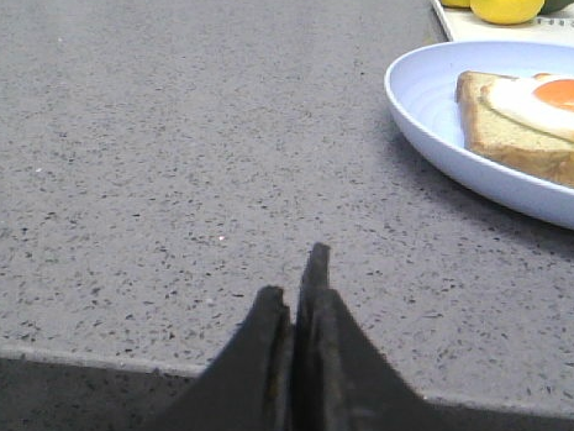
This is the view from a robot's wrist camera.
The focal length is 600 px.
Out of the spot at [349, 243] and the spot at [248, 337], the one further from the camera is the spot at [349, 243].
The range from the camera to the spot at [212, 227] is 0.253 m.
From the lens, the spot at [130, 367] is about 0.188 m away.
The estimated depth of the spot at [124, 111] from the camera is 0.348 m.
